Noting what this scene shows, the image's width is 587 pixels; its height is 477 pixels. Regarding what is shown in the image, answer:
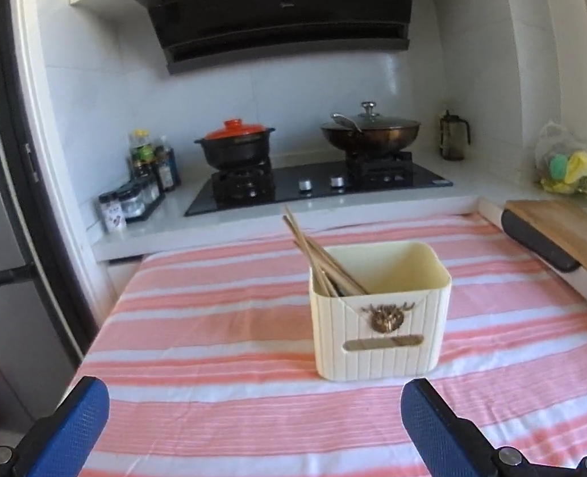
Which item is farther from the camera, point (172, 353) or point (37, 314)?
point (37, 314)

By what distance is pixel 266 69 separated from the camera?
122.1cm

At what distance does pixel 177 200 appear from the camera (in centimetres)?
107.8

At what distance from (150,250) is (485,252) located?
0.78m

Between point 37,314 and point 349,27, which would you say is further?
point 349,27

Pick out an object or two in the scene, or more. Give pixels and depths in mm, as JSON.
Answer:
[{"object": "pink striped tablecloth", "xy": [256, 416], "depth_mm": 365}, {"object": "cream utensil holder", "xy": [381, 325], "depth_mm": 366}]

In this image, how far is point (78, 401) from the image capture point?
8.0cm

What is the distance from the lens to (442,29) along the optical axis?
1.15 m

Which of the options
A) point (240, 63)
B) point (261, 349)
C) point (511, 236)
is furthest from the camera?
point (240, 63)

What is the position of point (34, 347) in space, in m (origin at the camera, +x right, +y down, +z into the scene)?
(-0.822, 0.330, 0.856)

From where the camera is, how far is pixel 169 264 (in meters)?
0.77

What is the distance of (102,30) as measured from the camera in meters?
0.95

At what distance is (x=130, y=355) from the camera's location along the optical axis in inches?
18.78

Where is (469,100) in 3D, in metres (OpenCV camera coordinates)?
(0.663, -0.525, 1.128)

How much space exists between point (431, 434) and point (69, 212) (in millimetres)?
880

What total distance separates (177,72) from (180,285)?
0.85m

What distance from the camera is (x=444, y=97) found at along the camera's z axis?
1288 mm

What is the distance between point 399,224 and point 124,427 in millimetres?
724
